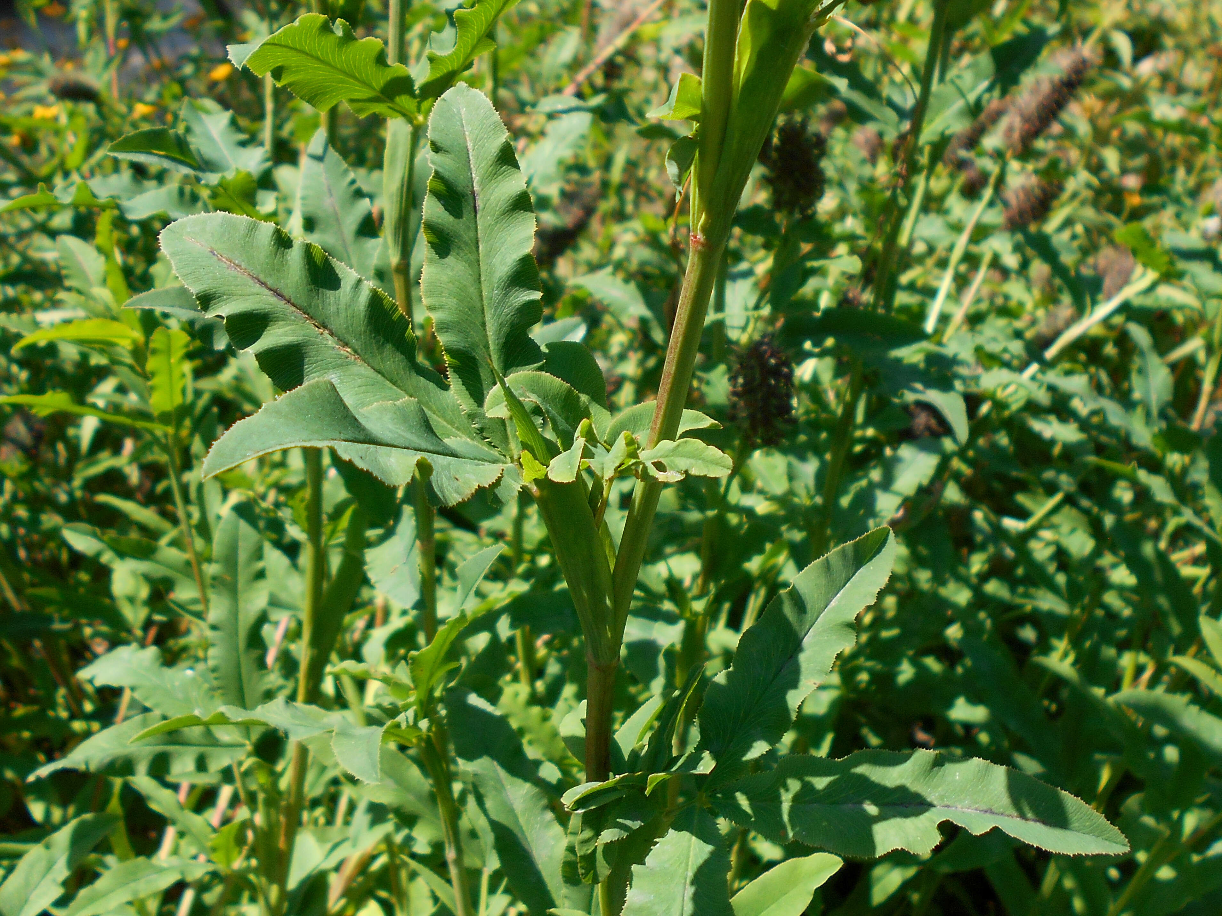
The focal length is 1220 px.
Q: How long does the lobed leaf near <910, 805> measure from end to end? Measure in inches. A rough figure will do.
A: 3 inches
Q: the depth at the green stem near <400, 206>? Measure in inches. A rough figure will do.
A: 11 inches
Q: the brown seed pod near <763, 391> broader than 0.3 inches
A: yes
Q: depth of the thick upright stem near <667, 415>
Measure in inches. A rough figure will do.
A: 8 inches
